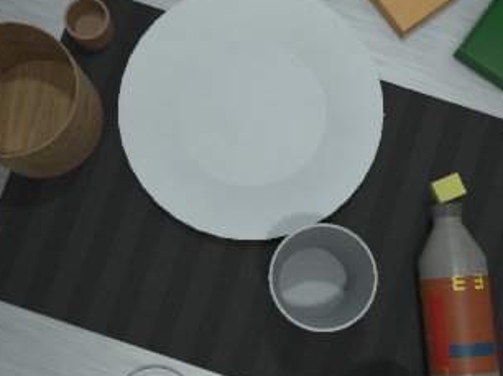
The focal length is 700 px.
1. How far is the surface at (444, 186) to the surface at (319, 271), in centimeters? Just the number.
15
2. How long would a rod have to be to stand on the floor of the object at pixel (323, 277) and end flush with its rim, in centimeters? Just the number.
12
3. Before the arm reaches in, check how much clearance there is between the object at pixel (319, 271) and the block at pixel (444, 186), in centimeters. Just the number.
11
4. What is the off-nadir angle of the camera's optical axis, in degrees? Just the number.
10
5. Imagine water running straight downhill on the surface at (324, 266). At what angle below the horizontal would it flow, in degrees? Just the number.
0
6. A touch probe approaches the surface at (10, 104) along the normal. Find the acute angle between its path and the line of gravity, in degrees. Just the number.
0
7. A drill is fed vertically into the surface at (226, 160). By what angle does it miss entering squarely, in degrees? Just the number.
0
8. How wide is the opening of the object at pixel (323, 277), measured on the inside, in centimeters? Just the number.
9
